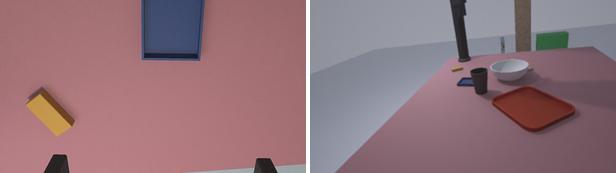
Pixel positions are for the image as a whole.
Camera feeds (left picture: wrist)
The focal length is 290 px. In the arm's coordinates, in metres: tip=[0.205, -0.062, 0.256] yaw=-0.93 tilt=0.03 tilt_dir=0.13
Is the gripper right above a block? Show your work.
Block: at (50, 112)
Where the gripper would land: (159, 16)
Offset right in the picture ≈ -0.159 m
Offset up in the picture ≈ -0.138 m
Picture right, in the arm's axes = (cos(yaw), sin(yaw)) = (cos(-0.93), sin(-0.93)) = (0.598, -0.802)
Picture up, in the arm's axes = (-sin(yaw), cos(yaw)) = (0.802, 0.598)
Move = offset right × picture right + offset up × picture up = -0.159 × (0.598, -0.802) + (-0.138) × (0.802, 0.598) = (-0.206, 0.045) m
Goal = tip + move = (0.205, -0.062) + (-0.206, 0.045) = (-0.001, -0.017) m
Length of the move = √((-0.206)² + 0.045²) = 0.211 m
Lined up (within 0.02 m)? 0.211 ≥ 0.02, so no
